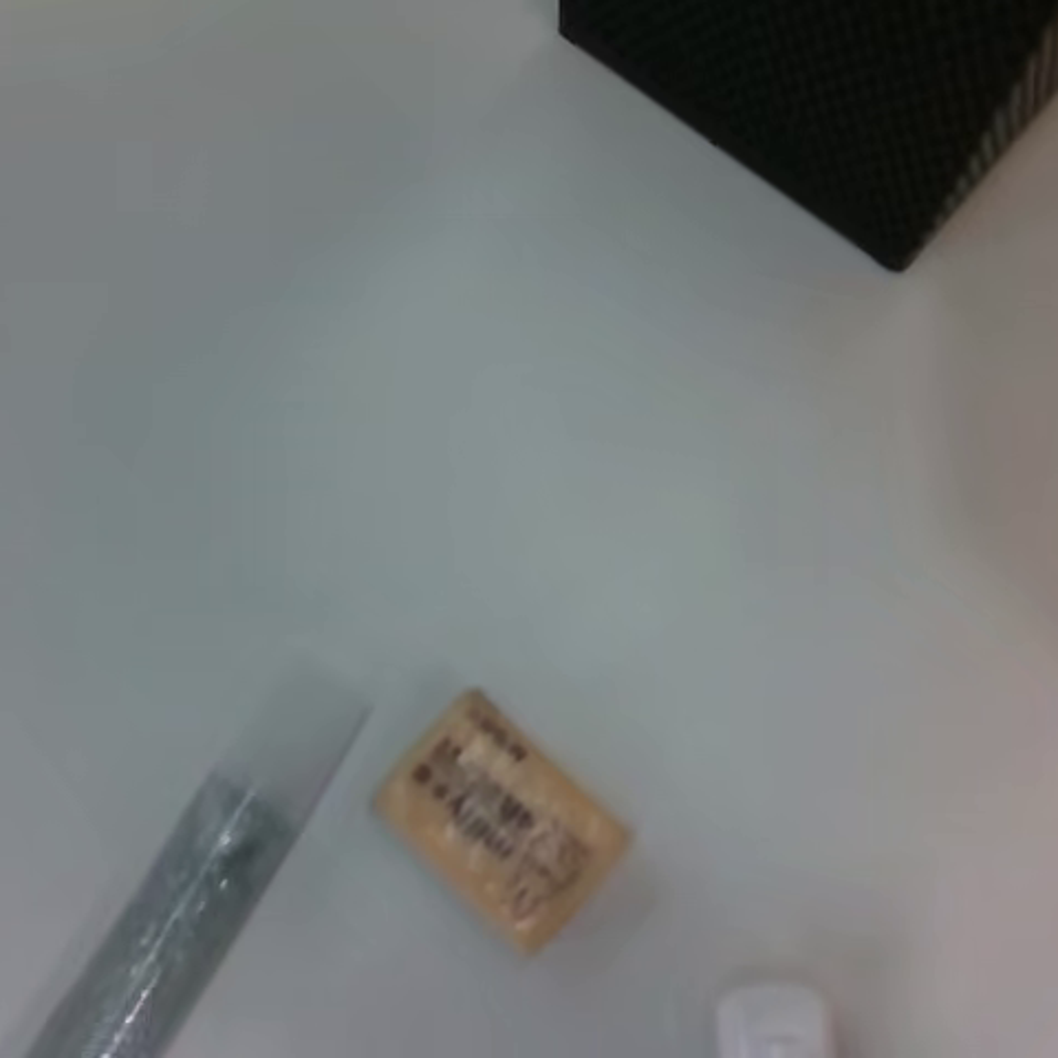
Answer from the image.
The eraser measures 22 millimetres across.
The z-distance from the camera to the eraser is 186 millimetres.
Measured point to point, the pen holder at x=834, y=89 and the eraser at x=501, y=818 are 112 millimetres apart.
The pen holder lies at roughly 188 millimetres from the camera.
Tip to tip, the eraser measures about 32 millimetres.
